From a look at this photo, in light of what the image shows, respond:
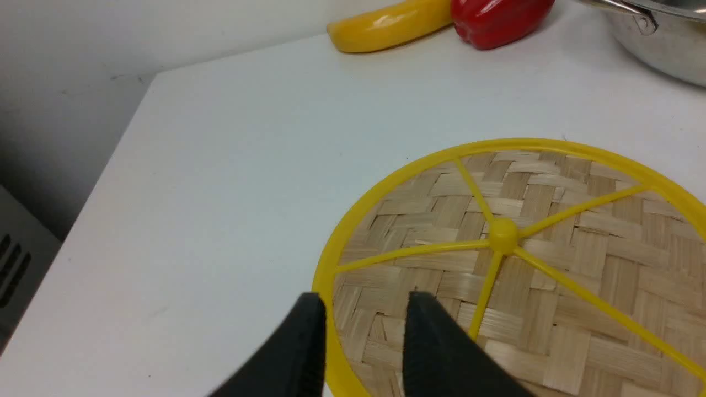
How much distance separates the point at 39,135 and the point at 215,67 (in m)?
0.301

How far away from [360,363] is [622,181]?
182 mm

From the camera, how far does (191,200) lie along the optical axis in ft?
1.338

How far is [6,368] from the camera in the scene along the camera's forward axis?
326 millimetres

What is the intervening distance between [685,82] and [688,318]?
22.2 cm

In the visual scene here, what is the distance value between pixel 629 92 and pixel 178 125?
40.1 centimetres

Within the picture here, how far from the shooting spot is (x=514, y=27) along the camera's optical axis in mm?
442

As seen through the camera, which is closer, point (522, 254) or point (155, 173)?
point (522, 254)

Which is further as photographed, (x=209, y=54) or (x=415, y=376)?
(x=209, y=54)

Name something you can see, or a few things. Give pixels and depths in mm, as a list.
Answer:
- lid (552, 220): 275 mm

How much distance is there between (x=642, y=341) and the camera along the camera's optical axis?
0.217 m

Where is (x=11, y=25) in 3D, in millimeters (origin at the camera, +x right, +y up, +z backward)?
(-393, 206, -569)

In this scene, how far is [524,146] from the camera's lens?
0.332 metres

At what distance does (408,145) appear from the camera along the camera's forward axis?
15.38 inches

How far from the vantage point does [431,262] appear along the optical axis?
0.902 feet

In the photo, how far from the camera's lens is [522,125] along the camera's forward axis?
1.226ft

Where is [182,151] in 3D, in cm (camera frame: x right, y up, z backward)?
(-15.9, 5.0, -46.3)

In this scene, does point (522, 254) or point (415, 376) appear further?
point (522, 254)
